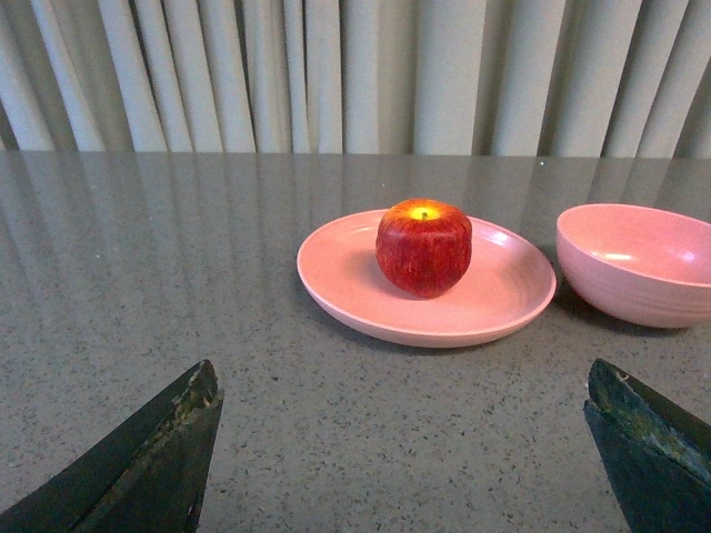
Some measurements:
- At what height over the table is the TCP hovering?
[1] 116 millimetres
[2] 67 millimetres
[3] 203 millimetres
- 1
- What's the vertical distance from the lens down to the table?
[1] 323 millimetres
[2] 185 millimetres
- 2
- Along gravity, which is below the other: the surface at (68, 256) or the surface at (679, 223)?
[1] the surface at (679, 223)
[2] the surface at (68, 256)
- 2
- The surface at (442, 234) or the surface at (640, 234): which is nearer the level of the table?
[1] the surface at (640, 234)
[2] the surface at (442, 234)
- 1
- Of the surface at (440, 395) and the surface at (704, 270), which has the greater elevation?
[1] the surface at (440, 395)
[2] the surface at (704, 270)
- 2
